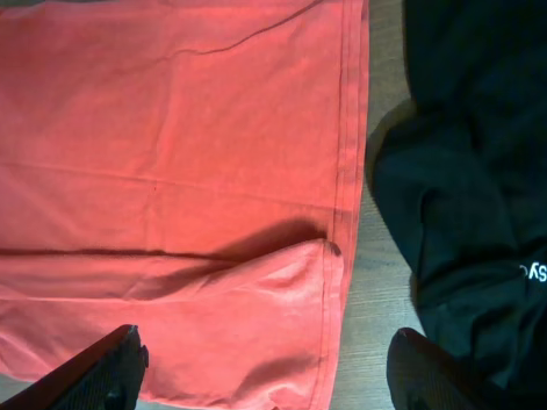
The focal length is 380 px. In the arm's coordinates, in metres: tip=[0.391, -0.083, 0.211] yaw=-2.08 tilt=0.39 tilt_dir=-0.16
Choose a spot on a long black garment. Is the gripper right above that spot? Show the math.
Long black garment: at (506, 181)
Where the gripper would land: (303, 233)
Offset right in the picture ≈ 0.144 m
Offset up in the picture ≈ 0.043 m
Picture right, in the arm's axes = (cos(yaw), sin(yaw)) = (cos(-2.08), sin(-2.08)) = (-0.487, -0.873)
Picture up, in the arm's axes = (-sin(yaw), cos(yaw)) = (0.873, -0.487)
Move = offset right × picture right + offset up × picture up = 0.144 × (-0.487, -0.873) + 0.043 × (0.873, -0.487) = (-0.033, -0.147) m
New position = tip + move = (0.391, -0.083) + (-0.033, -0.147) = (0.358, -0.230) m
Distance to move = √((-0.033)² + (-0.147)²) = 0.151 m
Lined up (within 0.02 m)? 0.151 ≥ 0.02, so no
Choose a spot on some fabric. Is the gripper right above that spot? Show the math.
Fabric: at (130, 132)
Where the gripper would land: (303, 233)
Offset right in the picture ≈ -0.150 m
Offset up in the picture ≈ 0.084 m
Picture right, in the arm's axes = (cos(yaw), sin(yaw)) = (cos(-2.08), sin(-2.08)) = (-0.487, -0.873)
Picture up, in the arm's axes = (-sin(yaw), cos(yaw)) = (0.873, -0.487)
Move = offset right × picture right + offset up × picture up = -0.150 × (-0.487, -0.873) + 0.084 × (0.873, -0.487) = (0.146, 0.090) m
New position = tip + move = (0.391, -0.083) + (0.146, 0.090) = (0.537, 0.007) m
Distance to move = √(0.146² + 0.090²) = 0.172 m
Lined up (within 0.02 m)? 0.172 ≥ 0.02, so no
